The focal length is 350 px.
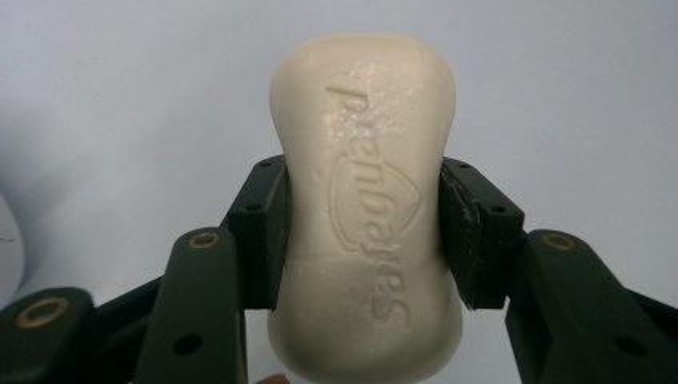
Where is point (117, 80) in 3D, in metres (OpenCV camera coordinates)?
(-0.126, -0.064, 0.196)

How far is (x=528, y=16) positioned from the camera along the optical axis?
217mm

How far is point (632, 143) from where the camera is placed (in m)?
0.207

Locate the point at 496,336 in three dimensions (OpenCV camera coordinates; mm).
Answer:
(82, 76, 181)

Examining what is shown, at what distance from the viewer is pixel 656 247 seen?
196 millimetres

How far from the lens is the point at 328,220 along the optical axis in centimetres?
7.5

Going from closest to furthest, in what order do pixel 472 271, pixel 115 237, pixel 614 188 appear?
pixel 472 271 → pixel 115 237 → pixel 614 188

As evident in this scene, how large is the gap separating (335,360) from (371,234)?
2.8 cm

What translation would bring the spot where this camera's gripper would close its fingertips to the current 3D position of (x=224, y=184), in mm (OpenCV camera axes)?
(-67, 1, 82)

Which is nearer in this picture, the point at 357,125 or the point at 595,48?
the point at 357,125

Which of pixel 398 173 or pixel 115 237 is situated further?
pixel 115 237

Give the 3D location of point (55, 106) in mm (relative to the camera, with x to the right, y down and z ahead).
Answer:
(-158, -48, 192)

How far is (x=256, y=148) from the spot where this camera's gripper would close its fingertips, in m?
0.103

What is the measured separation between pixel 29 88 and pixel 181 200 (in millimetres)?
108

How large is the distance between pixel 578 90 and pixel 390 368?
0.713ft

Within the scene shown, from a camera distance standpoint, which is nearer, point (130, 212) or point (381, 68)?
point (381, 68)

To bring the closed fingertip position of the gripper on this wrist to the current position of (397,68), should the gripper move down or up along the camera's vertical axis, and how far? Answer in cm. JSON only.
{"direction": "up", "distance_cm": 2.2}

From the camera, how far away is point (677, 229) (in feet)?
0.652

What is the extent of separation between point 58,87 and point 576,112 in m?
0.302

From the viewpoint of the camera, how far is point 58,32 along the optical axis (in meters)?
0.198

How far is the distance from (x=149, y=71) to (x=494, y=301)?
8.31 inches

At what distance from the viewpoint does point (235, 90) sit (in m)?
0.200

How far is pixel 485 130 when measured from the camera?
204 millimetres

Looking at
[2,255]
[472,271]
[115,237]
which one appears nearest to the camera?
[472,271]

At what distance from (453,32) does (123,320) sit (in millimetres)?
223

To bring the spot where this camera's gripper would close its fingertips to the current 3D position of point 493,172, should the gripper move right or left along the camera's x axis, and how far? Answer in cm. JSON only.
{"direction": "right", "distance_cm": 8.4}

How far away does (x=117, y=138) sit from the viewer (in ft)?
0.626
